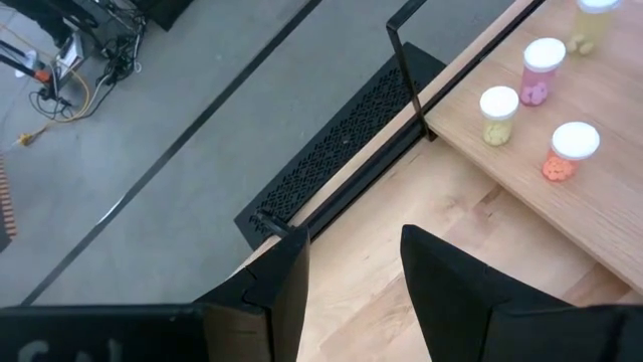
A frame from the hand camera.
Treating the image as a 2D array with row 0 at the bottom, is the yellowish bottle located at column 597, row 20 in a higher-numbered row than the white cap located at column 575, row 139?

Yes

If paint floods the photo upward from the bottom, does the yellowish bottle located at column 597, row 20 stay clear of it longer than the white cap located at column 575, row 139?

Yes

